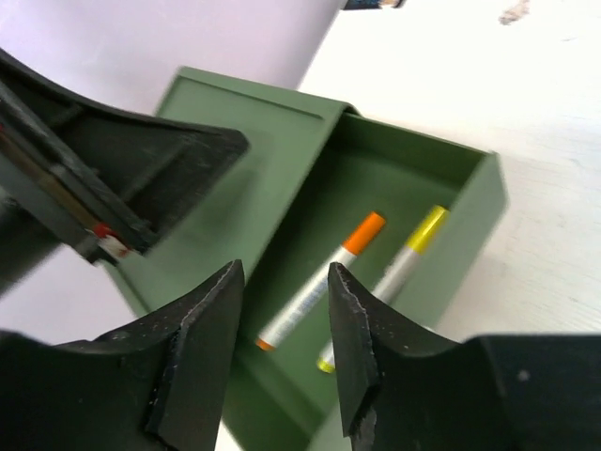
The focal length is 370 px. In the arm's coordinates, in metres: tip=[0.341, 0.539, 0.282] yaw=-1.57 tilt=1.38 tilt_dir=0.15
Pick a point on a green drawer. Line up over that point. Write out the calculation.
Green drawer: at (474, 221)
Spot straight below the gripper: (462, 345)
Offset right in the picture ≈ 0.061 m
Offset up in the picture ≈ 0.033 m
Picture right, in the arm's axes = (cos(yaw), sin(yaw)) = (cos(-1.57), sin(-1.57)) = (0.001, -1.000)
Picture up, in the arm's axes = (-sin(yaw), cos(yaw)) = (1.000, 0.001)
Move = offset right * picture right + offset up * picture up = 0.061 * (0.001, -1.000) + 0.033 * (1.000, 0.001) = (0.033, -0.061) m
New position = tip + move = (0.341, 0.539) + (0.033, -0.061) = (0.374, 0.478) m
Distance to move = sqrt(0.033^2 + (-0.061)^2) = 0.069 m
Lined up before the move (within 0.02 m)? 0.069 >= 0.02, so no
